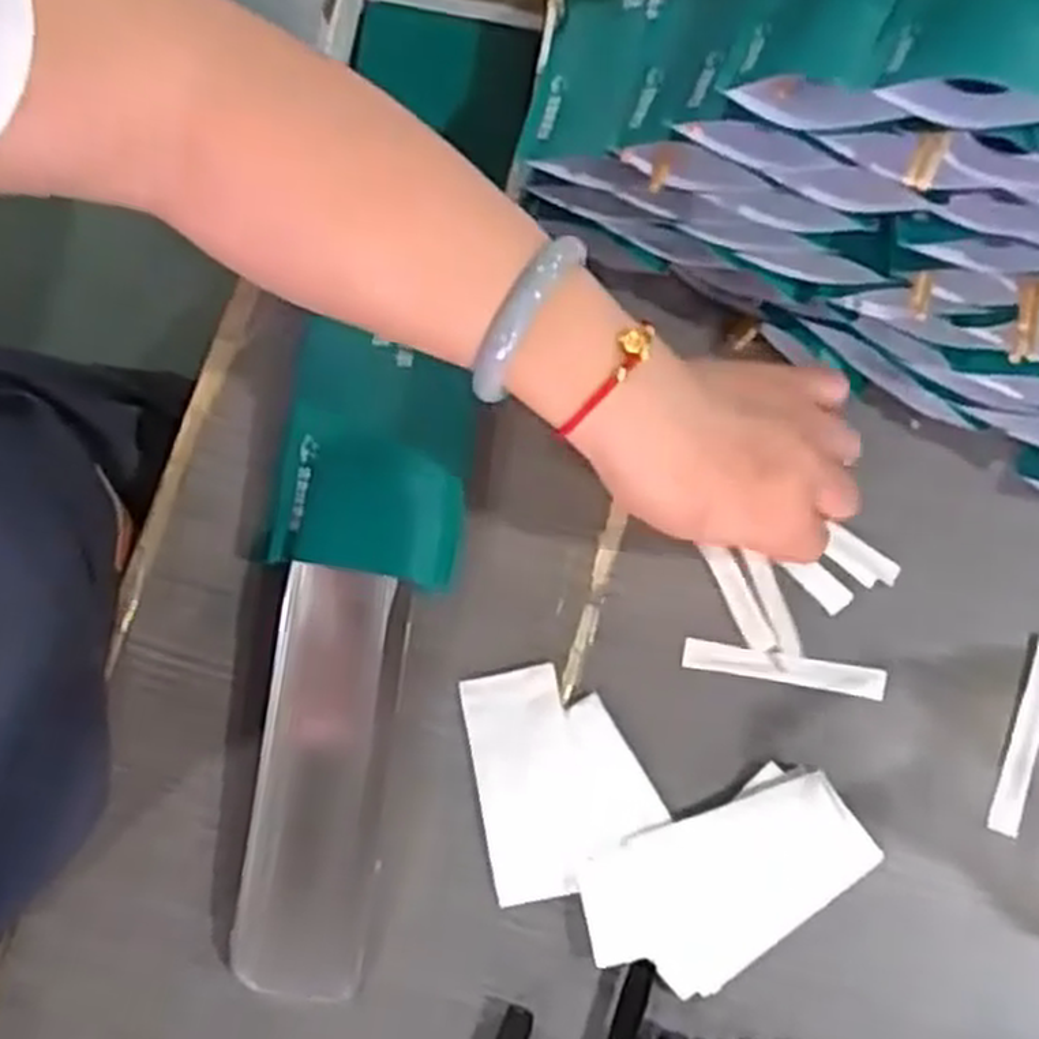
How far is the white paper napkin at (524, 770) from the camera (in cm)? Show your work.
Edges: (505, 671), (547, 899)
Actual size ≈ 10.3 cm
Size in the image = √((547 − 505)² + (899 − 671)²) = 232 px
Focal length ≈ 1060 px
Depth = focal length × actual size ÷ size in the image = 1060 × 10.3 ÷ 232 = 47.1 cm
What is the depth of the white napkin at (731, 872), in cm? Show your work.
Edges: (594, 962), (852, 814)
Actual size ≈ 12.9 cm
Size in the image = √((852 − 594)² + (962 − 814)²) = 297 px
Depth = focal length × actual size ÷ size in the image = 1060 × 12.9 ÷ 297 = 46.0 cm
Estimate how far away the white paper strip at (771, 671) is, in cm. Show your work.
Edges: (683, 652), (885, 686)
Actual size ≈ 9.4 cm
Size in the image = √((885 − 683)² + (686 − 652)²) = 205 px
Depth = focal length × actual size ÷ size in the image = 1060 × 9.4 ÷ 205 = 48.6 cm
